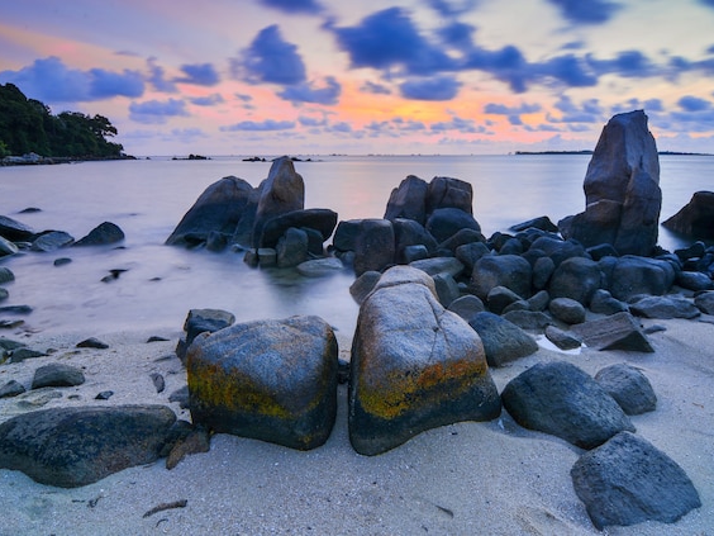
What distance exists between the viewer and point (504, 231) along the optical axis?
52.9ft

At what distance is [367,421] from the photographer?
3.11 meters

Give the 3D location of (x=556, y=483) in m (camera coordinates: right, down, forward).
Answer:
(1.17, 1.26, 2.89)

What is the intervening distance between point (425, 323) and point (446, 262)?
518 centimetres

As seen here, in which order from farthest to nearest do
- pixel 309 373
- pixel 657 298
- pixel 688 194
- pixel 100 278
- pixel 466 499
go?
pixel 688 194 → pixel 100 278 → pixel 657 298 → pixel 309 373 → pixel 466 499

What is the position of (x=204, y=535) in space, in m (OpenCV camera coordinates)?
(-0.77, 1.36, 2.55)

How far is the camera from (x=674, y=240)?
14038 mm

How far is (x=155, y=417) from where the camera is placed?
10.8 ft

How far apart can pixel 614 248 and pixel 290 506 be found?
9.45 m

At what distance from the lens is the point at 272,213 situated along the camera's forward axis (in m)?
12.5

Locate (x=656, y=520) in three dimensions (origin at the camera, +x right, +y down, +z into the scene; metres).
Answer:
(1.58, 1.33, 2.57)

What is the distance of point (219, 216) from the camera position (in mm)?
14374

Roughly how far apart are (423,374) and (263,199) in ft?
33.4

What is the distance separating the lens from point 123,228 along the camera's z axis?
56.4 feet

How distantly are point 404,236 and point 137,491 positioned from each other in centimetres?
771

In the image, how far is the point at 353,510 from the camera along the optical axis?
8.87 feet

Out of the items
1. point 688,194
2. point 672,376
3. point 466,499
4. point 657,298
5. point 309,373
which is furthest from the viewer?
point 688,194

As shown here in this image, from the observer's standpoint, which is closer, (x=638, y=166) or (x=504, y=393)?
(x=504, y=393)

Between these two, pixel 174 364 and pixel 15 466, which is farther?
pixel 174 364

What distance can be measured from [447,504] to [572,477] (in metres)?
0.80

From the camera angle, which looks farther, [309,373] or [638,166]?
[638,166]

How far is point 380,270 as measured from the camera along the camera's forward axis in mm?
9569

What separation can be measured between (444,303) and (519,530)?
179 inches
